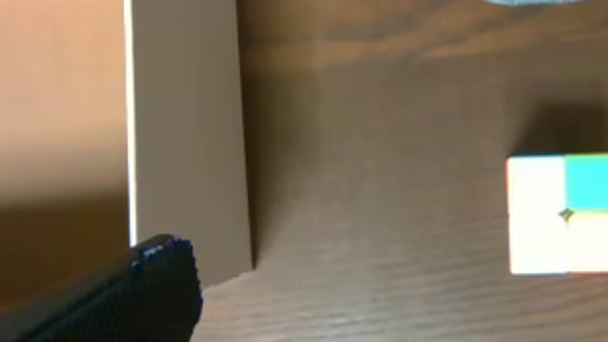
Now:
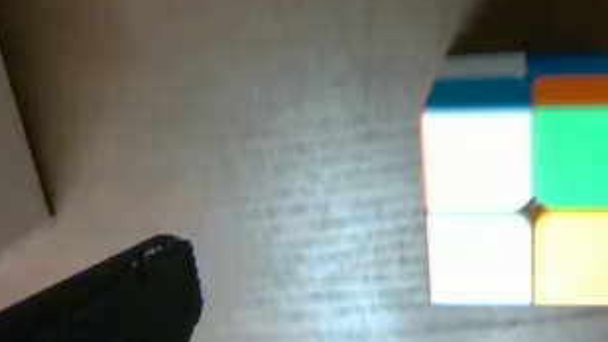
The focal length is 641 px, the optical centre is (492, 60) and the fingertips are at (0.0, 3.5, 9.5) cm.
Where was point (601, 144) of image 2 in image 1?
[599, 178]
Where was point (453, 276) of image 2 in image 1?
[524, 252]
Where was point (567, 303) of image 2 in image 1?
[588, 273]
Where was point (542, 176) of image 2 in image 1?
[570, 194]
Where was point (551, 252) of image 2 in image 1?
[577, 237]
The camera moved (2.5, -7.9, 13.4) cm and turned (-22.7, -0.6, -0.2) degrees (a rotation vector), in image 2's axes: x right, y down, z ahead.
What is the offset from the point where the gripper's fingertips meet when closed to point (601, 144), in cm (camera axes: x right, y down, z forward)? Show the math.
Same point in image 1: (599, 178)
Lens distortion: small
Without the rotation = (599, 178) rotated by (22.7, 0.6, 0.2) degrees = (607, -79)
Parallax in y = -79 − 144 = -223 px
Pixels from centre = -79 − 60 = -139 px
Depth = (focal length × move down − pixels from centre × move ahead) / parallax = (641 × (-7.9) − (-139) × 13.4) / (-223) = (-5063.9 − (-1862.6)) / (-223) = -3201.3 / (-223) = 14.4 cm
Right of the camera = (x − centre x) × depth / focal length = (601 − 492) × 14.4 / 641 = 2.4 cm
Down from the camera = (y − centre y) × depth / focal length = (144 − 60) × 14.4 / 641 = 1.9 cm
Offset = (right, down, depth) − fingertips = (2.4, 1.9, 14.4) − (0.0, 3.5, 9.5) = (2.4, -1.6, 4.9) cm
Is that point where the fingertips would close? no
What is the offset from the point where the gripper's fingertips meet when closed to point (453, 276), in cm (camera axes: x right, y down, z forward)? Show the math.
Same point in image 1: (524, 252)
Lens distortion: small
Without the rotation = (524, 252) rotated by (22.7, 0.6, 0.2) degrees = (529, -8)
Parallax in y = -8 − 276 = -284 px
Pixels from centre = -8 − 60 = -68 px
Depth = (focal length × move down − pixels from centre × move ahead) / parallax = (641 × (-7.9) − (-68) × 13.4) / (-284) = (-5063.9 − (-911.2)) / (-284) = -4152.7 / (-284) = 14.6 cm
Right of the camera = (x − centre x) × depth / focal length = (453 − 492) × 14.6 / 641 = -0.9 cm
Down from the camera = (y − centre y) × depth / focal length = (276 − 60) × 14.6 / 641 = 4.9 cm
Offset = (right, down, depth) − fingertips = (-0.9, 4.9, 14.6) − (0.0, 3.5, 9.5) = (-0.9, 1.4, 5.1) cm
Is that point where the fingertips would close? no
